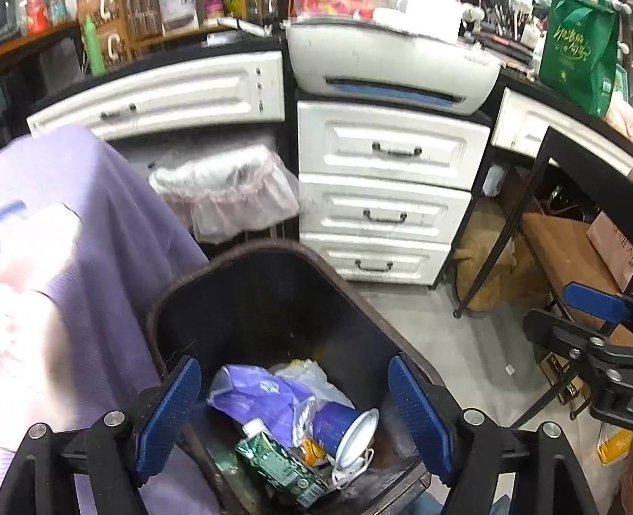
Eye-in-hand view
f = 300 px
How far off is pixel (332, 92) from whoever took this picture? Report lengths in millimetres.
Roughly 528 millimetres from the viewpoint.

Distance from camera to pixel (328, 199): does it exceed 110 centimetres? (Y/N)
N

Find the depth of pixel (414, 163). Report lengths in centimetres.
It's roughly 63.4 centimetres from the lens.

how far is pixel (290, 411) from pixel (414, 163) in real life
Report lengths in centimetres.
About 56.4 centimetres, straight-line.

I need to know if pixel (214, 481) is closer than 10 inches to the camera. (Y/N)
Y

